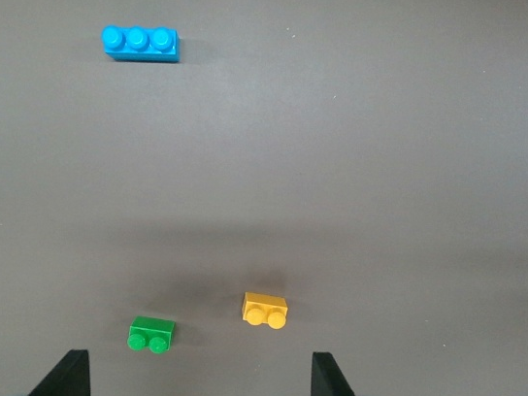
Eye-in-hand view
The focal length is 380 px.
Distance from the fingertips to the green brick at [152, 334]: 16.6 inches.
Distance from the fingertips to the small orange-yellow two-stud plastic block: 15.9 inches.
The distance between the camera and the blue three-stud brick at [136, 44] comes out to 18.9 inches.
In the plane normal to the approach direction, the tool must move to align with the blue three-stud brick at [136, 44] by 4.1 inches left and 10.1 inches up.
